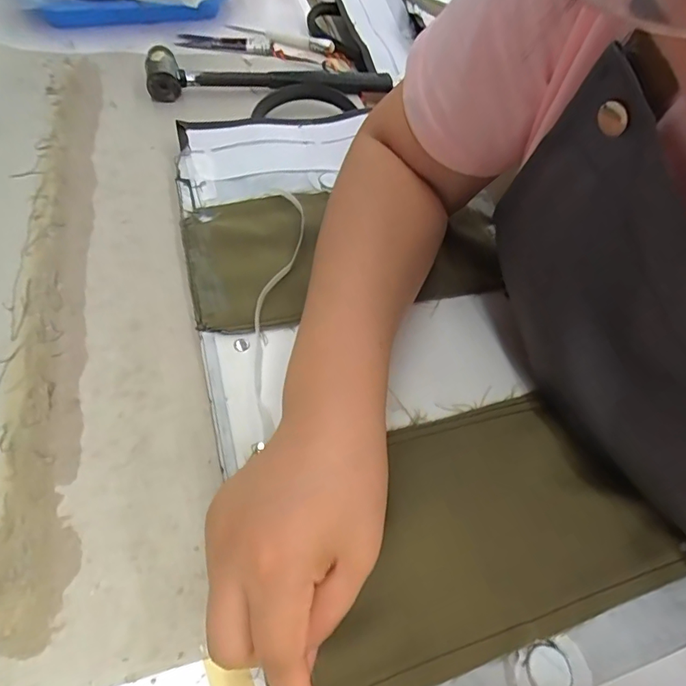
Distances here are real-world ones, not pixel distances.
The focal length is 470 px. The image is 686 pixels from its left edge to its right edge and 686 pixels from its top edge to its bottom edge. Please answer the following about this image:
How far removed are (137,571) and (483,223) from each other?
339 mm

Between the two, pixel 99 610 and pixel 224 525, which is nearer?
pixel 224 525

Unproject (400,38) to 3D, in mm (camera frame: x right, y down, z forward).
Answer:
(71, -375, 585)

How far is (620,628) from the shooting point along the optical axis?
23.3 centimetres

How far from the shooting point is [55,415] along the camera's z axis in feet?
0.90

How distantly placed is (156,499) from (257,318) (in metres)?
0.13

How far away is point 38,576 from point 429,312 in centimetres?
27.2

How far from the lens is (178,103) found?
0.45 m

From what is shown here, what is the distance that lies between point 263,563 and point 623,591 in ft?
0.63

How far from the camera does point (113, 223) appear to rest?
0.36 meters

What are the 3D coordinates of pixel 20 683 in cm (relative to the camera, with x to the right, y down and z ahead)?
(-14.0, 14.8, 20.6)

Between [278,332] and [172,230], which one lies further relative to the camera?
[172,230]

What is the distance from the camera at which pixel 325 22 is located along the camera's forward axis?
592 mm

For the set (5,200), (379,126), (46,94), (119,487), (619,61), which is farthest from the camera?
(46,94)

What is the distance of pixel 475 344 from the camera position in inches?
13.02

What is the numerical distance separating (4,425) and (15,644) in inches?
4.43

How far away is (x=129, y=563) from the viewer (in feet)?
0.78

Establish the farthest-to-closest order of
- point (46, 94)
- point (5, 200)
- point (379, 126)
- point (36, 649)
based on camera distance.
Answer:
point (46, 94), point (5, 200), point (379, 126), point (36, 649)

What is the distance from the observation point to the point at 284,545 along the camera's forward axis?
0.586 ft

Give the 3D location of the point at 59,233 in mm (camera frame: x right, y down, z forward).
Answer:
(-208, -80, 349)

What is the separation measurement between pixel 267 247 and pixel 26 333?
16.7cm

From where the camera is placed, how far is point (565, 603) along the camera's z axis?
0.783 ft

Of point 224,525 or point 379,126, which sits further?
point 379,126
